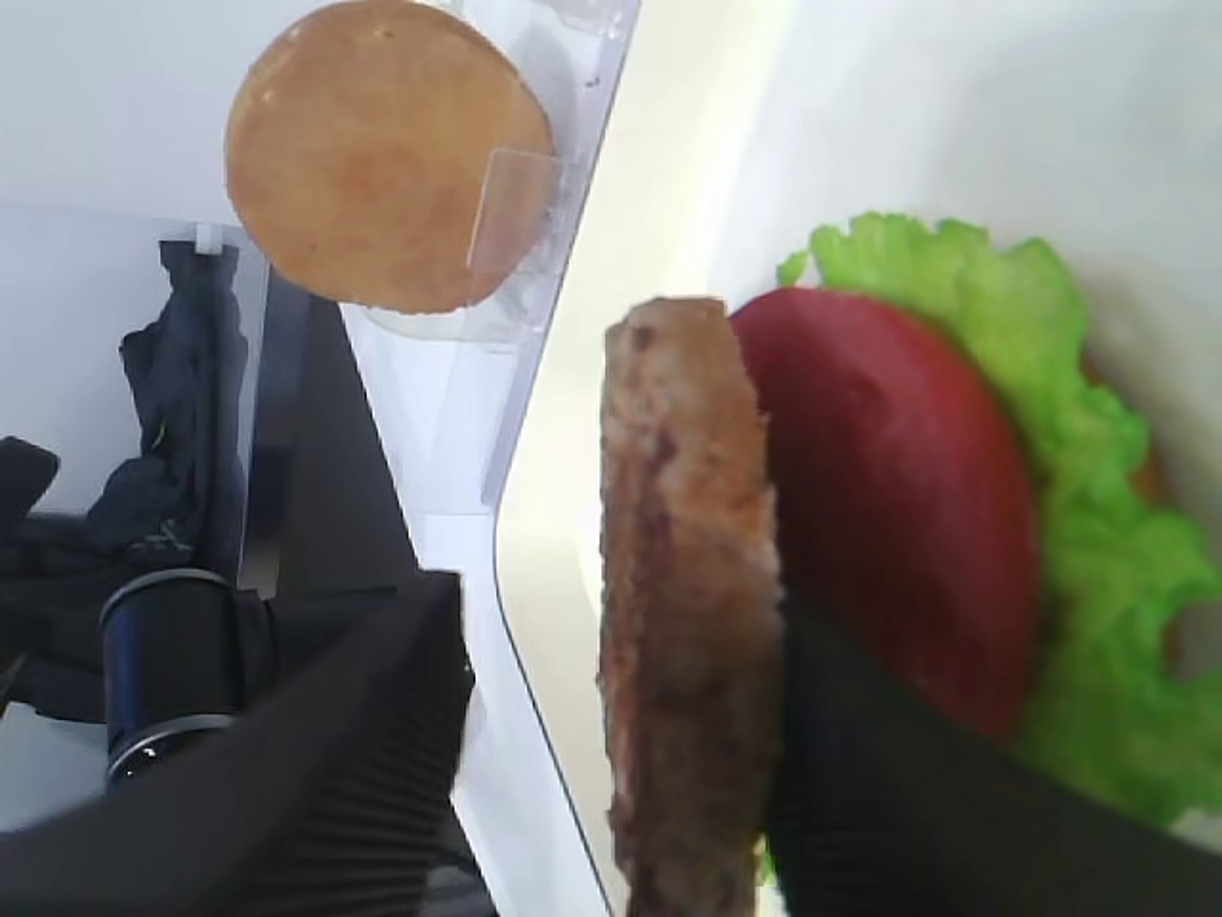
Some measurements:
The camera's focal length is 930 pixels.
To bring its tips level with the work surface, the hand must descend 0.067 meters.
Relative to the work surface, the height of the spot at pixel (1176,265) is 0.000 meters.
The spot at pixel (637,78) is 0.019 meters above the work surface.
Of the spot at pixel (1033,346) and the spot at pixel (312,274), the spot at pixel (1033,346) is lower.
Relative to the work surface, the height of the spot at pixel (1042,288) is 0.022 meters.
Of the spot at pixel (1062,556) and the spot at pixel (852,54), the spot at pixel (1062,556) is higher.
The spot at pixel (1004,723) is 0.026 meters above the work surface.
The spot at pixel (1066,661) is 0.023 meters above the work surface.
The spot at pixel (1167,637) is 0.024 meters above the work surface.
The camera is 0.121 meters above the work surface.
